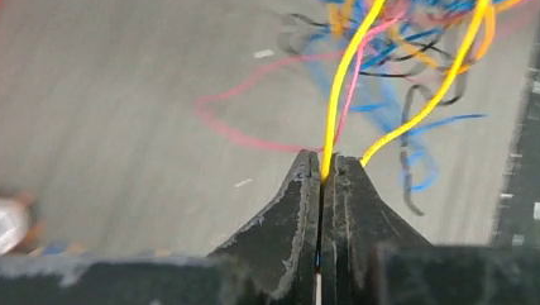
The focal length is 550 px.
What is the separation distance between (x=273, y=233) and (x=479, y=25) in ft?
1.124

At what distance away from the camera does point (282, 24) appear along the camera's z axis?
34.9 cm

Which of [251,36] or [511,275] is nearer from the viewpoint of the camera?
[511,275]

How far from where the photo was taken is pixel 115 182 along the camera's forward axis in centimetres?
31.9

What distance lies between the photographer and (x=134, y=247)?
0.317m

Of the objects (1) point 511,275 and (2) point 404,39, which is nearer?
(1) point 511,275

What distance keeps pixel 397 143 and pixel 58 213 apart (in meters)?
0.205

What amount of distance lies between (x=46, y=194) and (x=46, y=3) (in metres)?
0.107

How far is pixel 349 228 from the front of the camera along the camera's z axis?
0.299 feet

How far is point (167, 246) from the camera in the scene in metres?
0.321

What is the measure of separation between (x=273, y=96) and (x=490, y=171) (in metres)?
0.162

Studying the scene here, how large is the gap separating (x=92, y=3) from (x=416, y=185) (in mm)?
230

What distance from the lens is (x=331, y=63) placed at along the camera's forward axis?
0.353 metres

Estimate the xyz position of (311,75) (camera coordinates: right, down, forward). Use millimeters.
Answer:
(28, -50, 350)

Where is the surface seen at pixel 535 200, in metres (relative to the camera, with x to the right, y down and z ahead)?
(0.190, 0.035, 0.375)

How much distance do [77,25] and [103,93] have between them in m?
0.041

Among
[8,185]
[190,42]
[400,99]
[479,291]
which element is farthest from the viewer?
[400,99]

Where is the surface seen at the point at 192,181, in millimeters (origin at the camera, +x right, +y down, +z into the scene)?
(-43, 16, 327)

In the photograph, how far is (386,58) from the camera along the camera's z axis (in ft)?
1.188

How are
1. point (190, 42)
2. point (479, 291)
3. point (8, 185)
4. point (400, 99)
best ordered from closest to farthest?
1. point (479, 291)
2. point (8, 185)
3. point (190, 42)
4. point (400, 99)

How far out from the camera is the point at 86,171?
316 millimetres

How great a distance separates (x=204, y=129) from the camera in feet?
1.088

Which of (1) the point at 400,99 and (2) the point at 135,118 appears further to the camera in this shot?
(1) the point at 400,99
